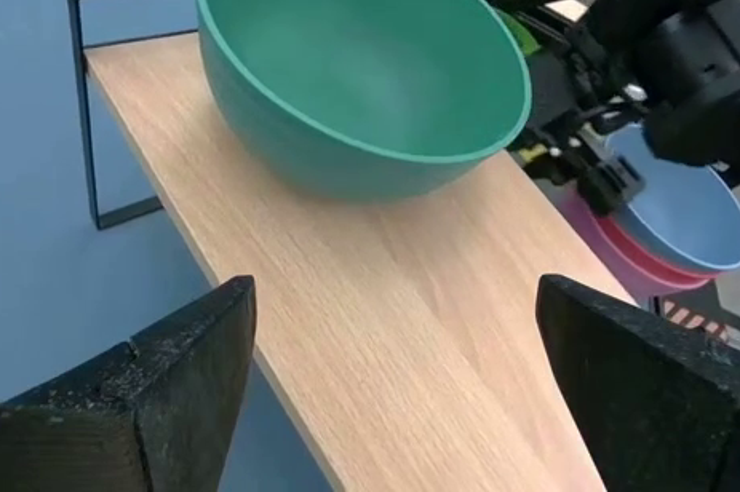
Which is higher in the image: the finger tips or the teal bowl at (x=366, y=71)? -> the teal bowl at (x=366, y=71)
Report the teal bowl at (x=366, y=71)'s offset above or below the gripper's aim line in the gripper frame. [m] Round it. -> up: 0.03
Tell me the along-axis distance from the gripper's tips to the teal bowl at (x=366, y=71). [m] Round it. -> 0.20
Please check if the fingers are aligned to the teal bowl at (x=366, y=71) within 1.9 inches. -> yes
